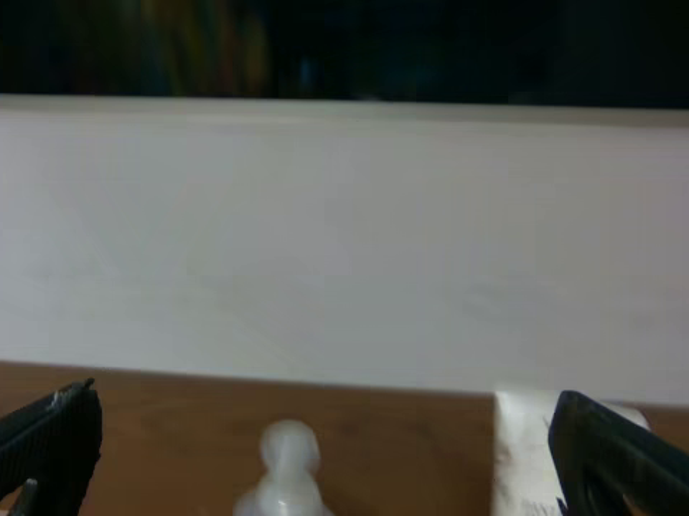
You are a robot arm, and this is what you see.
the point at [46, 194] distance from lens = 57.5 cm
the point at [79, 201] camera range = 57.7 cm
the point at [626, 260] depth estimate = 57.7 cm
est. distance the point at [626, 260] to the point at [415, 343] = 27.4 cm
measured depth of the point at [381, 55] = 55.5 cm
camera-to-point at [640, 146] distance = 53.6 cm
